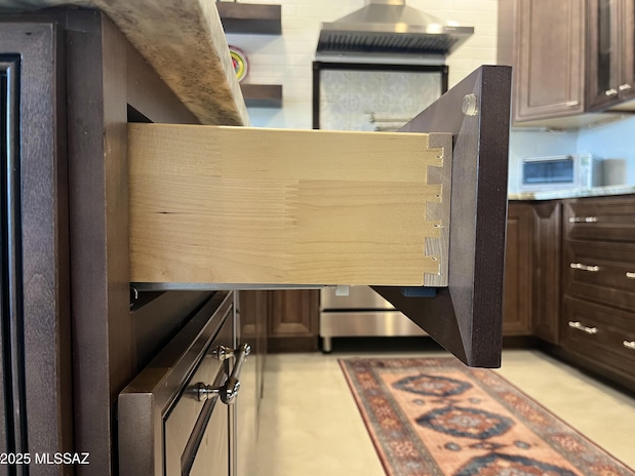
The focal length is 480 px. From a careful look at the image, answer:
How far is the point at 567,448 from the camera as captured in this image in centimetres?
151

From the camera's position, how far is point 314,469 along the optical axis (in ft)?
4.49

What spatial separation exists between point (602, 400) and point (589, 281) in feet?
1.73

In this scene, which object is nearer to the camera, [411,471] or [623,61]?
[411,471]

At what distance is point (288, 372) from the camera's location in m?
2.23

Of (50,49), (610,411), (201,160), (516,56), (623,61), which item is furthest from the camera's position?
(516,56)

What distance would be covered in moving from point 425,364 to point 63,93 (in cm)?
227

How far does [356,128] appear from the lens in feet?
10.00

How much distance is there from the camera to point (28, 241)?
0.36 meters

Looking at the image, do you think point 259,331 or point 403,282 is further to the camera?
point 259,331

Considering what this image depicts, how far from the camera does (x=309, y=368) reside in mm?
2301

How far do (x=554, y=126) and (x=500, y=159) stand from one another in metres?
3.02

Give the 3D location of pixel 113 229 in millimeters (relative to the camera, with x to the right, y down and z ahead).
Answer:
(-167, -7, 389)

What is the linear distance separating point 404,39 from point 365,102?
45 centimetres

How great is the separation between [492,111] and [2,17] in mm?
397

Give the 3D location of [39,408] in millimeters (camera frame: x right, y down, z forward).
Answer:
(-209, 128, 358)

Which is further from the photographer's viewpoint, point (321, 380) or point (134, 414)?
point (321, 380)

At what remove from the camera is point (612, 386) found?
2.10 meters

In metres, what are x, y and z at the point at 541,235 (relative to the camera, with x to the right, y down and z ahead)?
(1.20, -0.01, 2.55)

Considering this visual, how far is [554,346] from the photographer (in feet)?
8.31

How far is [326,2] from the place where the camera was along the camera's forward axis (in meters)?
2.95

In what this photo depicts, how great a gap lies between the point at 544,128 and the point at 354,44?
1.33 meters

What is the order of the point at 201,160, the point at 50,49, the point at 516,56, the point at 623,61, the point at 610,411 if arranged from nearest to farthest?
the point at 50,49
the point at 201,160
the point at 610,411
the point at 623,61
the point at 516,56
